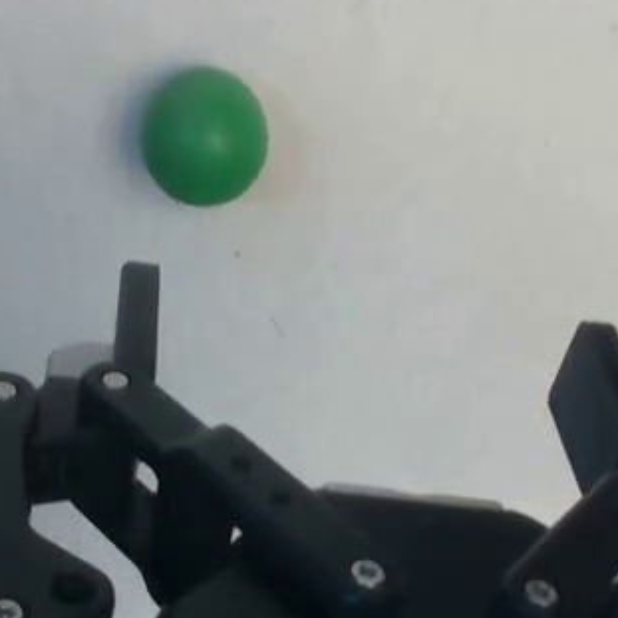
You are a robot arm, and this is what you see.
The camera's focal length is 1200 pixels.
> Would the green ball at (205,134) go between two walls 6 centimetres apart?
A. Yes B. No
A. Yes
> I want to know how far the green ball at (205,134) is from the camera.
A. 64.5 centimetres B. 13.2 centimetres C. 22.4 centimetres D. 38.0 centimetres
D. 38.0 centimetres
